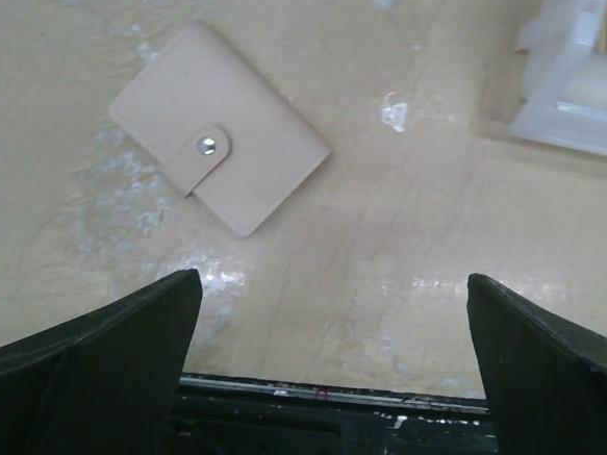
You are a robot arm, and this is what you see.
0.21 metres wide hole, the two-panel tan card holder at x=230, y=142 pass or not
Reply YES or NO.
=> YES
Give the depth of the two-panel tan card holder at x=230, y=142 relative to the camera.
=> The depth is 0.251 metres.
